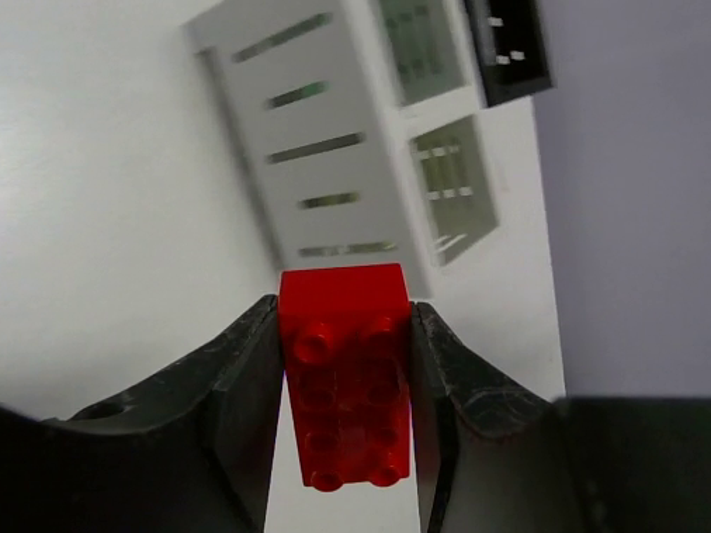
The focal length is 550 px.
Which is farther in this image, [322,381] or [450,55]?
[450,55]

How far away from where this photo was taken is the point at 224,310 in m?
0.36

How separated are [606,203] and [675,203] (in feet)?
0.27

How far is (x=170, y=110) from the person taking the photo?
333 mm

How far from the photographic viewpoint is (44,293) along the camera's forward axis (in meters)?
0.28

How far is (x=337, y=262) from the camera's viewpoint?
341mm

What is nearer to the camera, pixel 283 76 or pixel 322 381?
pixel 322 381

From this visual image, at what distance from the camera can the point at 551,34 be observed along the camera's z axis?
72.2 centimetres

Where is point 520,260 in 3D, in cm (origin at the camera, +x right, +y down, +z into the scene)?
(19.8, -0.7, 65.8)

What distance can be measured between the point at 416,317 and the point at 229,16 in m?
0.26

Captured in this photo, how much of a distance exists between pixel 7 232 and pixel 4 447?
0.27 m

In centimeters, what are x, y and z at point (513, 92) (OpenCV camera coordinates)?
(11.1, -12.2, 38.1)

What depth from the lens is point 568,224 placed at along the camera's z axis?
2.461 ft

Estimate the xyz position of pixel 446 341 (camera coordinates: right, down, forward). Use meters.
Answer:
(0.018, 0.015, 0.110)

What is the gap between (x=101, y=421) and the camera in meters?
0.07

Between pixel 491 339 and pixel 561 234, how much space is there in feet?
0.80

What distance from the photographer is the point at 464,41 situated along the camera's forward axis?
334 millimetres

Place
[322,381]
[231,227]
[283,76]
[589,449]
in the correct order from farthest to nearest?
[231,227] → [283,76] → [322,381] → [589,449]

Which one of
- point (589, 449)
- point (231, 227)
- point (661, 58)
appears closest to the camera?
point (589, 449)

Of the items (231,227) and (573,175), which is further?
(573,175)

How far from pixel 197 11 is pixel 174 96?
6.0cm

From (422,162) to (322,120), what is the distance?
0.10 meters

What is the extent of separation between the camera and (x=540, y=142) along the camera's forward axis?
0.76 meters
